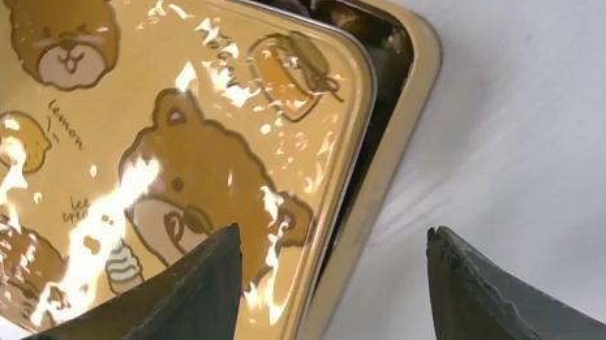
If we only count the gripper's forward direction, how far is the gold tin at (201, 86) from the fingertips?
approx. 0.081 metres
Is the gold tin at (201, 86) right of the gripper or left of it?
left
